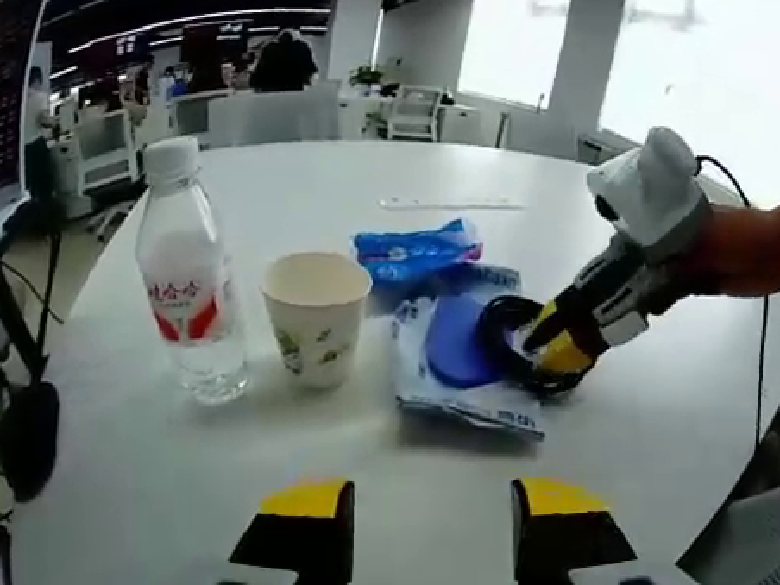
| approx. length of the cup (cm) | 9.0 |
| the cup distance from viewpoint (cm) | 25.2 |
